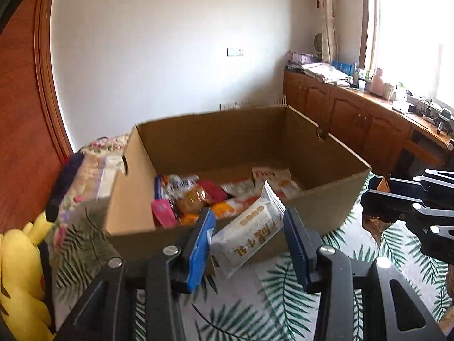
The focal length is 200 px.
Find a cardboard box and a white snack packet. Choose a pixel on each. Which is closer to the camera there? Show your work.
Cardboard box: at (330, 203), depth: about 21.2 cm
White snack packet: at (248, 235), depth: about 10.7 cm
Depths: 10.7 < 21.2
Closer: white snack packet
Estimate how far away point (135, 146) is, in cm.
27.2
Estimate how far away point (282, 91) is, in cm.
217.3
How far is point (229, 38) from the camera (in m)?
1.63
